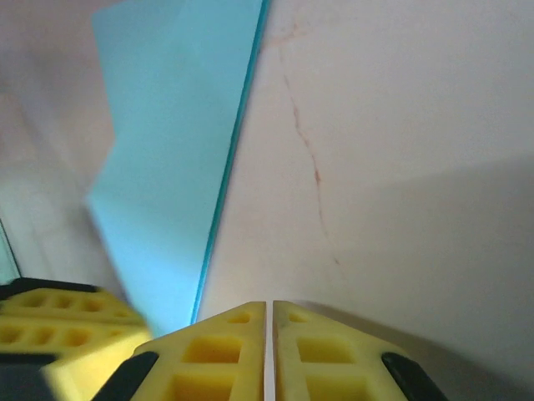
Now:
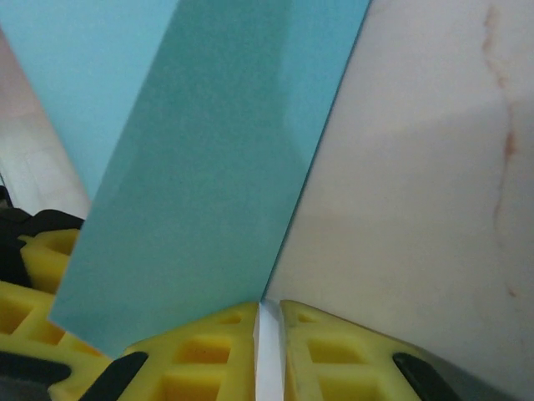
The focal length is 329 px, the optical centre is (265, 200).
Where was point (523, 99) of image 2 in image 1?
[317, 152]
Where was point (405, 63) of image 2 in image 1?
[265, 132]
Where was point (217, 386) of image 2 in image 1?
on the gripper
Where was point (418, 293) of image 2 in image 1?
[297, 272]
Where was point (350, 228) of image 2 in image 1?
[255, 234]
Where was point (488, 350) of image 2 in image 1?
[336, 303]
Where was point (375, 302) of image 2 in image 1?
[277, 283]
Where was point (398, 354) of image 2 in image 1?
on the gripper
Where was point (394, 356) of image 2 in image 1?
on the gripper
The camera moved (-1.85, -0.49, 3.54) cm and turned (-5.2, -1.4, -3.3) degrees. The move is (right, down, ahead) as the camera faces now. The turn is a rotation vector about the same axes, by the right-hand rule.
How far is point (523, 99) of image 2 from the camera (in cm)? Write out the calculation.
Same point in image 1: (317, 152)
Lens distortion: small
With the camera's turn undone = (317, 152) rotated by (5.2, 1.4, 3.3) degrees = (330, 124)
Disparity in x = 330 - 523 = -193 px
Pixels from centre = 330 - 265 = 65 px
Depth = (focal length × move right - pixels from centre × move ahead) / disparity = (329 × (-1.85) - 65 × 3.54) / (-193) = (-608.65 - 230.1) / (-193) = -838.75 / (-193) = 4.3 cm
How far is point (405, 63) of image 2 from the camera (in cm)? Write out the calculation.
Same point in image 1: (265, 132)
Lens distortion: small
With the camera's turn undone = (265, 132) rotated by (5.2, 1.4, 3.3) degrees = (278, 101)
Disparity in x = 278 - 405 = -127 px
Pixels from centre = 278 - 265 = 13 px
Depth = (focal length × move right - pixels from centre × move ahead) / disparity = (329 × (-1.85) - 13 × 3.54) / (-127) = (-608.65 - 46.02) / (-127) = -654.67 / (-127) = 5.2 cm
